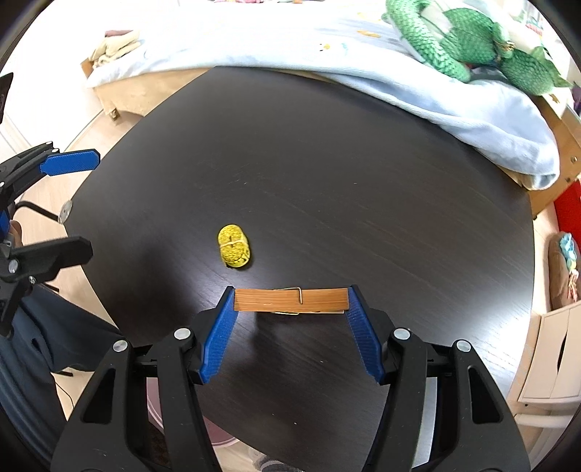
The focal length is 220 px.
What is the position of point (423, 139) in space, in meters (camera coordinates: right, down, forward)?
(0.160, -0.116, 0.216)

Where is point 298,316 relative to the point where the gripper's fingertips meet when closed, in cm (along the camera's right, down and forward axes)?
(0.5, 1.8, 1.4)

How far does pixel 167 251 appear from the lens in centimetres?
16.8

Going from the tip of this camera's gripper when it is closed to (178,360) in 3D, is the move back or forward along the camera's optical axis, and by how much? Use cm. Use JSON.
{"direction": "back", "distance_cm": 6.9}

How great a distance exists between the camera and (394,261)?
15.6 centimetres

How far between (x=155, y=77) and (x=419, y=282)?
29.78 inches

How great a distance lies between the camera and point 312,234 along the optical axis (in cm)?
16.9

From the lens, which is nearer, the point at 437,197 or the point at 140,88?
the point at 437,197

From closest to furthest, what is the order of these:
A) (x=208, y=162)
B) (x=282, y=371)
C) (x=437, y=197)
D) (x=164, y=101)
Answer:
(x=282, y=371) → (x=437, y=197) → (x=208, y=162) → (x=164, y=101)

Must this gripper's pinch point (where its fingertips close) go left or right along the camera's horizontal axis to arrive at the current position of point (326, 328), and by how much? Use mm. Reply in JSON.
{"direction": "right", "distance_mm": 23}

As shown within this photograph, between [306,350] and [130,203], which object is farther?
[130,203]

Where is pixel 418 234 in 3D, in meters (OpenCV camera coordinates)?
(0.106, -0.001, 0.165)

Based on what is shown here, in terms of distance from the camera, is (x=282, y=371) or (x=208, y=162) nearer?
(x=282, y=371)

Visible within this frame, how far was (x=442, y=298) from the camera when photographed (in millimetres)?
140

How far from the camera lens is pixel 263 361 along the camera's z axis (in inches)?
5.15

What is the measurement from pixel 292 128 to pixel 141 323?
0.240m

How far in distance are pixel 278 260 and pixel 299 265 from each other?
0.051ft

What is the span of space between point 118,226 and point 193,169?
101mm

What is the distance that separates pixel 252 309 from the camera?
0.110 metres

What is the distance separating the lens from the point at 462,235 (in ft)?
0.529

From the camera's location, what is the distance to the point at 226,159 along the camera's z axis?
0.208 m

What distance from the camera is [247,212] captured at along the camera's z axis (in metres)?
0.180

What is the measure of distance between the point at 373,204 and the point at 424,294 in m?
0.085

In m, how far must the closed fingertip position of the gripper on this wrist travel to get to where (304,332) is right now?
0.031

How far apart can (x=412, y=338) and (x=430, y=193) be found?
0.165 meters

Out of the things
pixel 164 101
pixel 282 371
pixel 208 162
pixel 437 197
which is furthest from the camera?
pixel 164 101

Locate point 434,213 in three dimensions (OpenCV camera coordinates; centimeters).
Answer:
(13.2, -2.0, 17.2)
